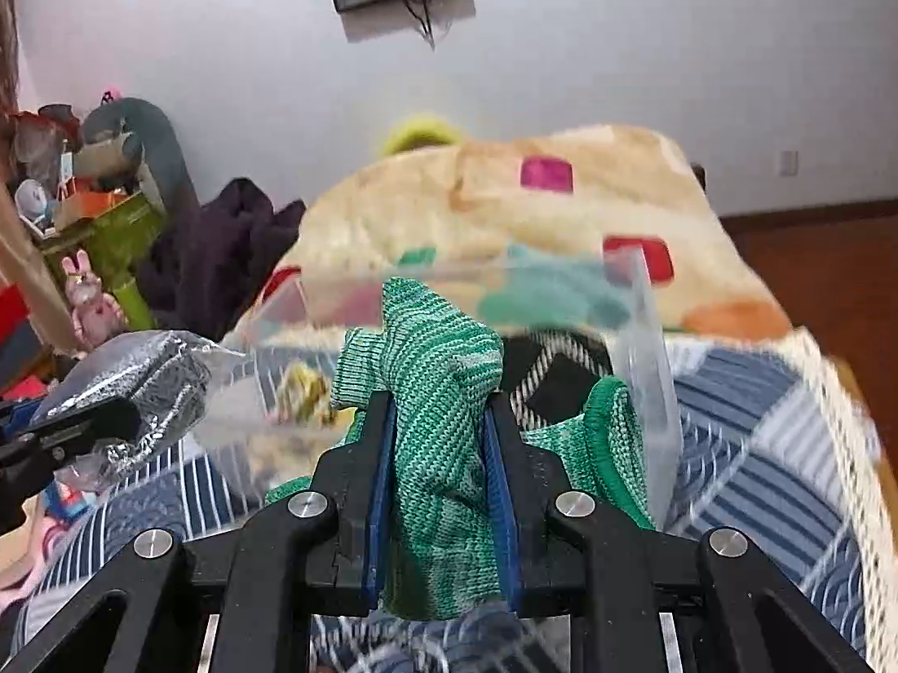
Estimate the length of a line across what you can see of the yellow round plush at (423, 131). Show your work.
Physical size ≈ 22.7 cm
Edges: (385, 139), (453, 126)
Apparent size = √((453 - 385)² + (139 - 126)²) = 69 px
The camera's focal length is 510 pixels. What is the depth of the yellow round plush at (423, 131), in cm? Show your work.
Depth = focal length · physical size / apparent size = 510 · 22.7 / 69 = 167.8 cm
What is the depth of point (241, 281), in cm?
81.8
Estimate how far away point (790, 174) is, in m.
1.448
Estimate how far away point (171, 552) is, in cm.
6.1
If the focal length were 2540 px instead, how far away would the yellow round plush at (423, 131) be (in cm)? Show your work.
Depth = focal length · physical size / apparent size = 2540 · 22.7 / 69 = 835.6 cm
